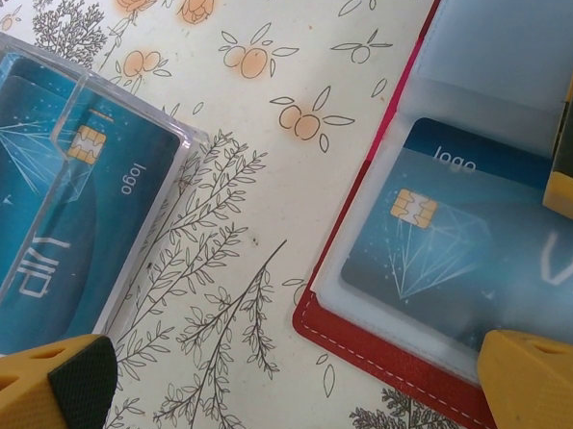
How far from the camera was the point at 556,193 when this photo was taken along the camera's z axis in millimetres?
64

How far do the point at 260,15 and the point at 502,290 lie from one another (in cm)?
13.1

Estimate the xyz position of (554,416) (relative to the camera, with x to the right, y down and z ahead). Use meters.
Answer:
(0.049, 0.037, 0.069)

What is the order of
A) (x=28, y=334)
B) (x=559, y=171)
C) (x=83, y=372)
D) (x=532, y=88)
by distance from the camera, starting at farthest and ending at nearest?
(x=28, y=334), (x=532, y=88), (x=83, y=372), (x=559, y=171)

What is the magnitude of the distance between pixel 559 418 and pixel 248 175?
10.7 cm

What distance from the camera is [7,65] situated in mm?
117

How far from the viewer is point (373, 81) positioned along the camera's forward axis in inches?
5.06

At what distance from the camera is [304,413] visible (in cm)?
11.6

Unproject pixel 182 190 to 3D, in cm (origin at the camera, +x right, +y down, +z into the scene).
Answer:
(-4.0, -0.9, 14.5)

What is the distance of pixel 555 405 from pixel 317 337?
0.06 meters

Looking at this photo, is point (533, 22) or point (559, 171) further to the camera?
point (533, 22)

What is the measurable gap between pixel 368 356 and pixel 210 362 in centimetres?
5.4

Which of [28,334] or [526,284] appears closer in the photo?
[526,284]

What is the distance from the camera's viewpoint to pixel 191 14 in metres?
0.16

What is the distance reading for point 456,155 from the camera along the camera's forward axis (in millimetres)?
107

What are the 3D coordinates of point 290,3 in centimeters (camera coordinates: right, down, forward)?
(0.2, -8.3, 14.7)

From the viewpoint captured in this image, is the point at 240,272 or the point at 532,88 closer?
the point at 532,88

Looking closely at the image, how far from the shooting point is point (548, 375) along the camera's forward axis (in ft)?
0.23

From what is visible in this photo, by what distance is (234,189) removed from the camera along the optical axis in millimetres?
139

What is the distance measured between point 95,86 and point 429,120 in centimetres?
10.7

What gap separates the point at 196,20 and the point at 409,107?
10.3cm

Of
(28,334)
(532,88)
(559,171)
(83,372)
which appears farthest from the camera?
(28,334)

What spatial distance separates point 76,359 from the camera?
0.08 m
